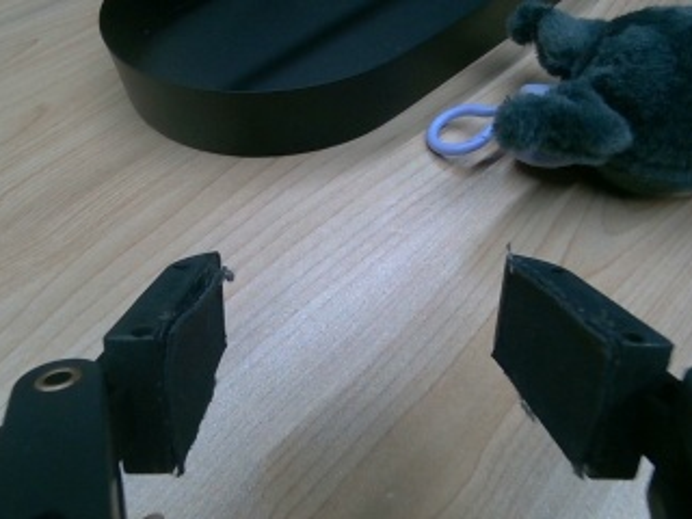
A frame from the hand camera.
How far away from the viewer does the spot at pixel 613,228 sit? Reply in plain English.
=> 17.2 centimeters or so.
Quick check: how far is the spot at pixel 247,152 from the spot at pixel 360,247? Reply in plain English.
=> Approximately 6.5 centimeters.
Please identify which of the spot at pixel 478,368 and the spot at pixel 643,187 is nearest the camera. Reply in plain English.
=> The spot at pixel 478,368 is nearer the lens.
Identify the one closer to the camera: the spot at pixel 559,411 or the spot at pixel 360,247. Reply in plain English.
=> The nearer one is the spot at pixel 559,411.
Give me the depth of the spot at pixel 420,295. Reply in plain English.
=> I'd say 15.6 centimeters.
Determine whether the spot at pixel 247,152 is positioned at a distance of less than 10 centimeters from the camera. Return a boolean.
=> False
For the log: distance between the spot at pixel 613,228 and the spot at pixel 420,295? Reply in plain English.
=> Looks like 7.5 centimeters.
